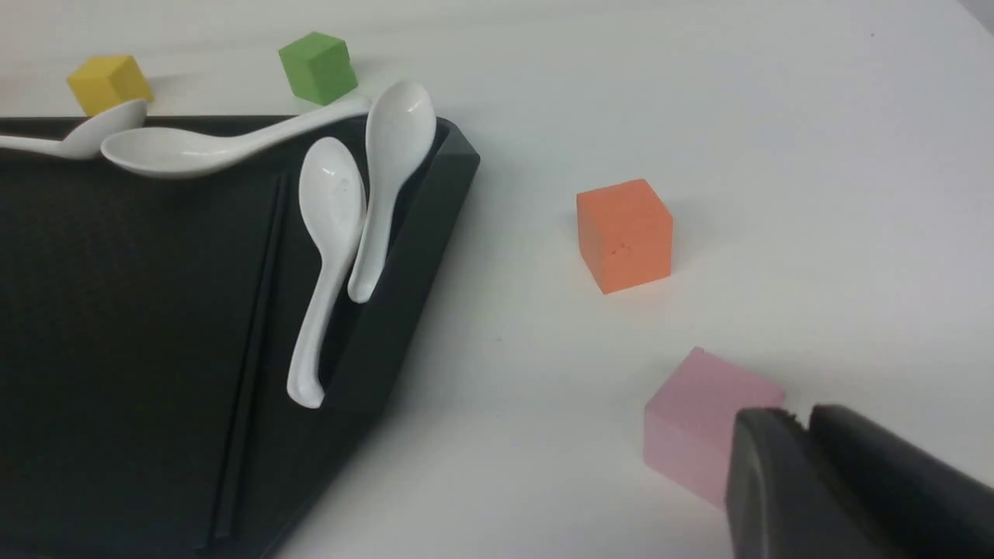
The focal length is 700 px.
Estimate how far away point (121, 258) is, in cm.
37.8
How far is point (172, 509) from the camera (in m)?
0.260
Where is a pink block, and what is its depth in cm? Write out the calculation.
Position in the image: (699, 401)
Opposite edges: (672, 479), (735, 366)
Apparent size = sqrt((735 - 672)^2 + (479 - 366)^2) = 129 px
Actual size ≈ 4.5 cm
Depth = focal length * actual size / apparent size = 700 * 4.5 / 129 = 24.4 cm
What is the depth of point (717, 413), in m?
0.228
